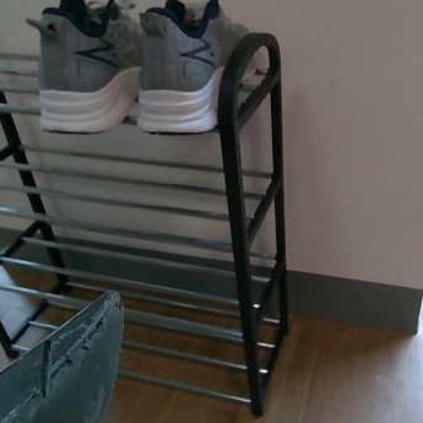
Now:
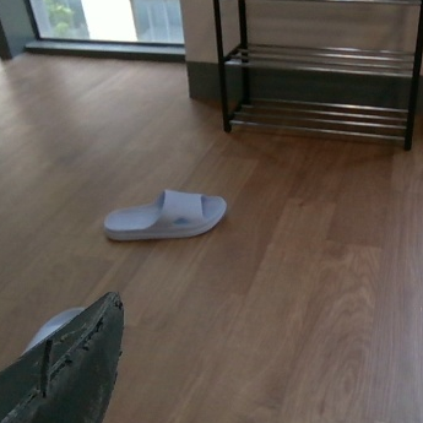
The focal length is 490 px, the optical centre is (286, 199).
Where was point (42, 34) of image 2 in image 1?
hidden
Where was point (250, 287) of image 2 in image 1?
hidden
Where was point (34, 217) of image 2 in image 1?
hidden
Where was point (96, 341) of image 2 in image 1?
on the gripper
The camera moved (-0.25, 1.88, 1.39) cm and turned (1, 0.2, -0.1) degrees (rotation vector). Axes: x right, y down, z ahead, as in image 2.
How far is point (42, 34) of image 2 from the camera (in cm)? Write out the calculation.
In image 1: hidden, so can't triangulate
Depth ≈ 202.5 cm
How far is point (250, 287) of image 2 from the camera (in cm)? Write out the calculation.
In image 1: hidden, so can't triangulate
Depth ≈ 83.8 cm
